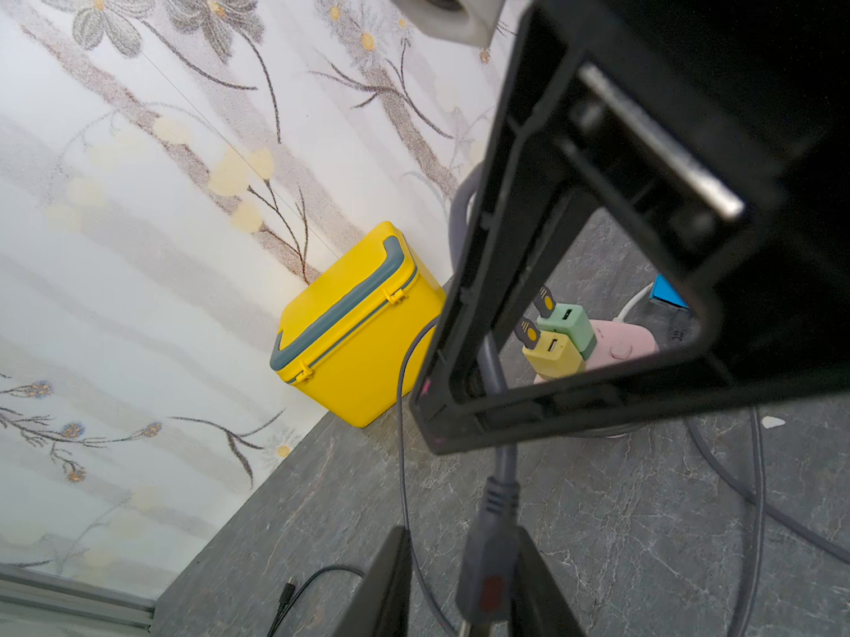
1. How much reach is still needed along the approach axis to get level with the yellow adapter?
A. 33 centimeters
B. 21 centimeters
B
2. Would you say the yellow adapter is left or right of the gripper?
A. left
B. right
B
